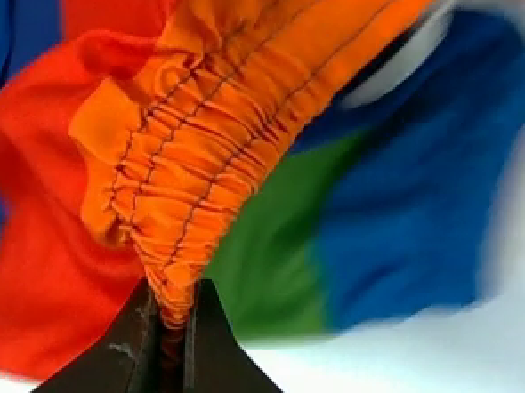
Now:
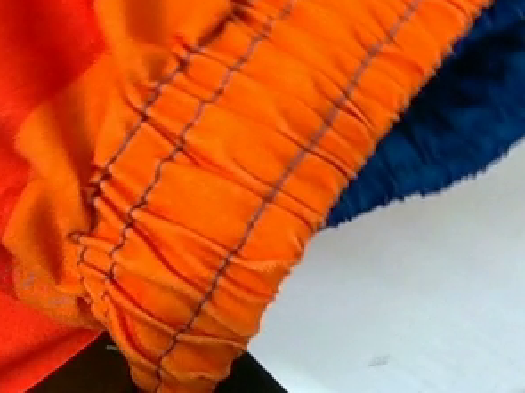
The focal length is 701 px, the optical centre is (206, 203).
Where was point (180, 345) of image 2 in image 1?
moved
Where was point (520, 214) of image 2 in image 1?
out of view
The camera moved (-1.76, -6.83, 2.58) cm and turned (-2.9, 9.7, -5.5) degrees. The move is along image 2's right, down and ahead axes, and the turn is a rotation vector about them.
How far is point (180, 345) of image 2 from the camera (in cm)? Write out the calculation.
Match in image 1: it moved, so can't triangulate
Depth by eye ≈ 8.7 cm
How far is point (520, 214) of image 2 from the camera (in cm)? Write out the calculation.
Match in image 1: out of view, so can't triangulate
Depth by eye ≈ 24.8 cm
